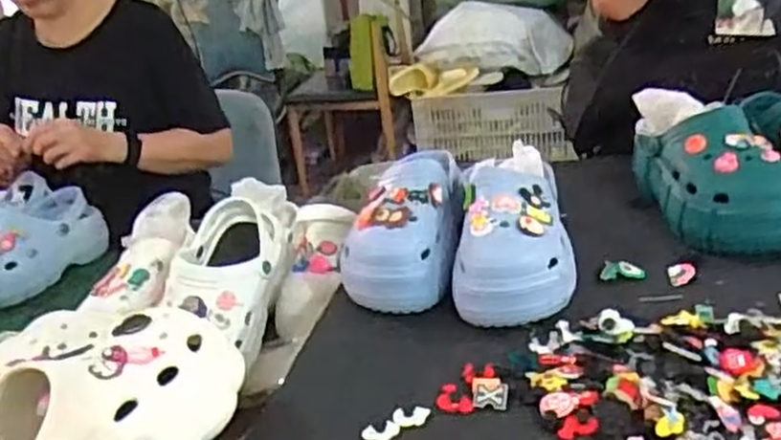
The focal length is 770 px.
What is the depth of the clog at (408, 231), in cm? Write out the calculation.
Edges: (422, 150), (386, 313)
Real span ≈ 18.0 cm
Apparent span = √((422 − 386)² + (313 − 150)²) = 167 px
Depth = focal length × real span / apparent span = 770 × 18.0 / 167 = 83.0 cm
